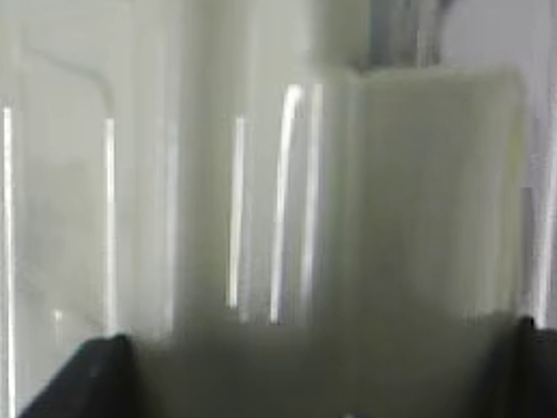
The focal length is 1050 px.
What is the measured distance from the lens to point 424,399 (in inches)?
3.81

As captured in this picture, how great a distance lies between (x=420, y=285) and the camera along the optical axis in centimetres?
9.3

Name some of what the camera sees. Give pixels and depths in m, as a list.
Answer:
- lunch box (198,136): 0.094 m

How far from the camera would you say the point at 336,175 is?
0.088 metres

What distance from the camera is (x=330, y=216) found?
8.9 cm

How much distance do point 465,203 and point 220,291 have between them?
0.023 metres

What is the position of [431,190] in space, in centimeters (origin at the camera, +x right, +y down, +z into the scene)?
(1.3, -0.2, 9.1)

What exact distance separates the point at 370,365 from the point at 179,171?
0.96 inches

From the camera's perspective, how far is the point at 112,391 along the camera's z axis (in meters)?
0.104

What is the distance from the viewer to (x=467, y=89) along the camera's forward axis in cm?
9.2

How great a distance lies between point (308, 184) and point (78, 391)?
32mm

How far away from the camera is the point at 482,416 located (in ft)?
0.345

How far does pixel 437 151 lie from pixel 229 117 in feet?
0.061

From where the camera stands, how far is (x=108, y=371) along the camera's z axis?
4.21 inches

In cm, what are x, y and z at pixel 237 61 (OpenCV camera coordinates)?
(-0.4, -1.3, 9.2)
